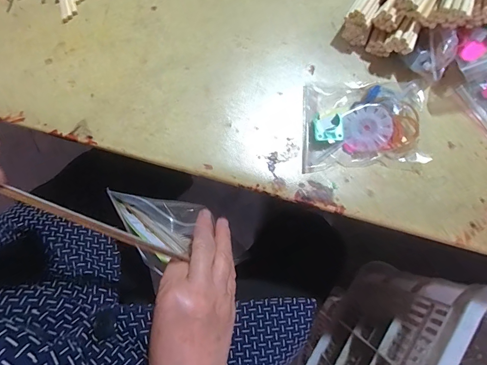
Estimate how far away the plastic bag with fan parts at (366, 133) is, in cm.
28.8
